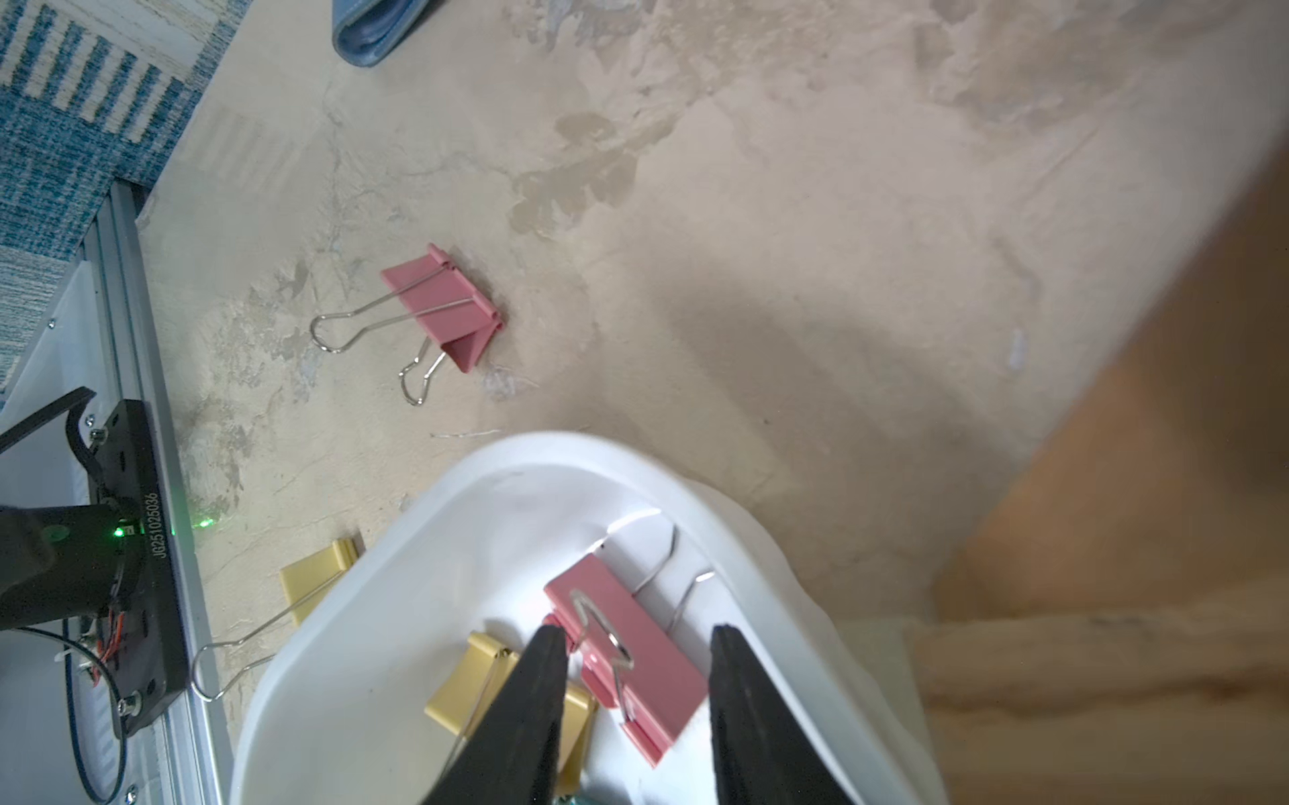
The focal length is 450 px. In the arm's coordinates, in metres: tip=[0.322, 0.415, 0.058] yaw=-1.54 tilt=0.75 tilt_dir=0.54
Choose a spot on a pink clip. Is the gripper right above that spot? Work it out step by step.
Pink clip: at (446, 306)
Where the gripper would land: (699, 607)
Offset right in the picture ≈ -0.098 m
Offset up in the picture ≈ 0.097 m
Picture right, in the arm's axes = (cos(yaw), sin(yaw)) = (cos(-1.54), sin(-1.54)) = (0.031, -1.000)
Picture up, in the arm's axes = (-sin(yaw), cos(yaw)) = (1.000, 0.031)
Move = offset right × picture right + offset up × picture up = -0.098 × (0.031, -1.000) + 0.097 × (1.000, 0.031) = (0.094, 0.101) m
New position = tip + move = (0.322, 0.415) + (0.094, 0.101) = (0.416, 0.516) m
Length of the move = √(0.094² + 0.101²) = 0.138 m
Lined up (within 0.02 m)? 0.138 ≥ 0.02, so no
